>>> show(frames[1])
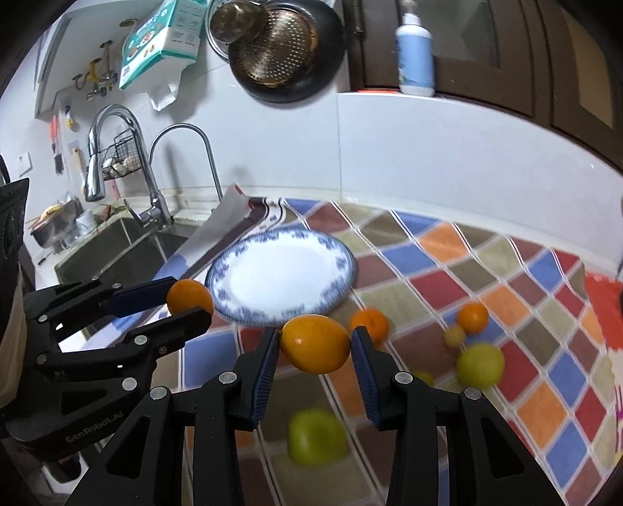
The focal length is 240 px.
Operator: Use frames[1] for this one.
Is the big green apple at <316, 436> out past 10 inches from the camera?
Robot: No
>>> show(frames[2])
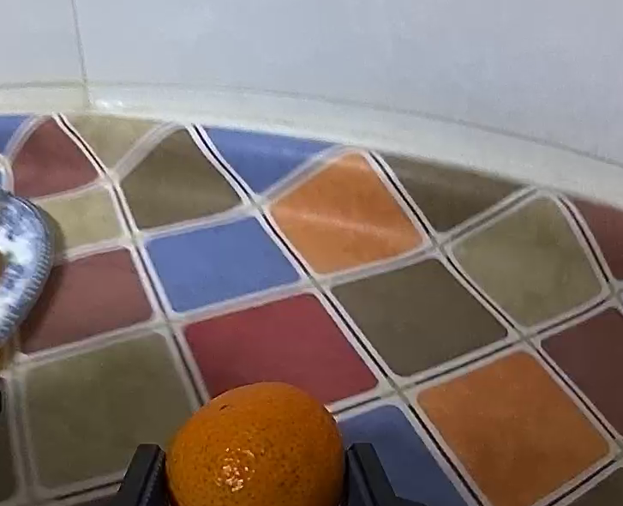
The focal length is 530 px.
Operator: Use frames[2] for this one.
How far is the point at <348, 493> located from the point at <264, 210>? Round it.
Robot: Approx. 9 inches
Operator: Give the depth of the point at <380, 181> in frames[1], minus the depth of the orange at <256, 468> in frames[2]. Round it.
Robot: 12 inches
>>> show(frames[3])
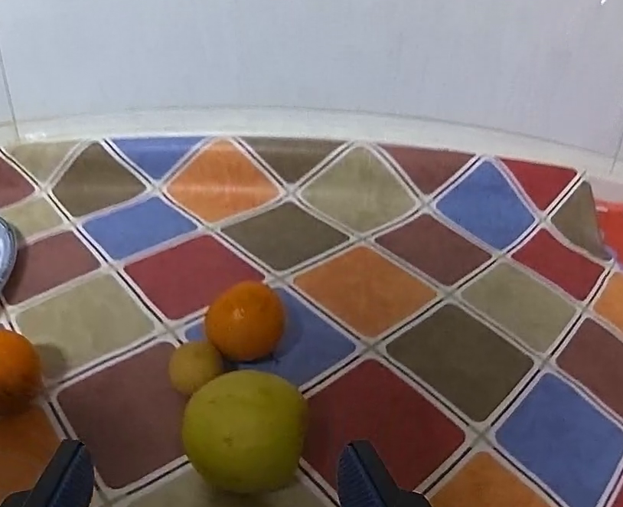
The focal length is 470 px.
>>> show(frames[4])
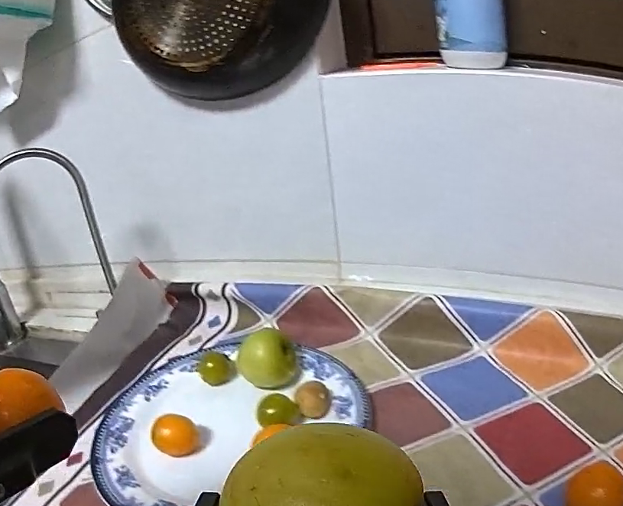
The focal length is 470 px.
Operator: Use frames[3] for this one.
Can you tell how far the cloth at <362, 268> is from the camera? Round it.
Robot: Approx. 12 inches
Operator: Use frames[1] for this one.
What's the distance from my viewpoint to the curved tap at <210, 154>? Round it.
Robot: Approx. 15 inches
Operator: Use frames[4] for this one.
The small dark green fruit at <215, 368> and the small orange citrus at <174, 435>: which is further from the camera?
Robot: The small dark green fruit
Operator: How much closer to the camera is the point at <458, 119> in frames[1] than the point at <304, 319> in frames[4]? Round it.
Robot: 8 inches
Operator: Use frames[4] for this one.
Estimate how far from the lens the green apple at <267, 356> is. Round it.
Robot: Approx. 14 inches
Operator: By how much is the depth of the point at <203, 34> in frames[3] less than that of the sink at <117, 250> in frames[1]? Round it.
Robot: 8 inches
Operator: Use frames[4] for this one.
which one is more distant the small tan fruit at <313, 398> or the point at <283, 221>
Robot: The point at <283, 221>
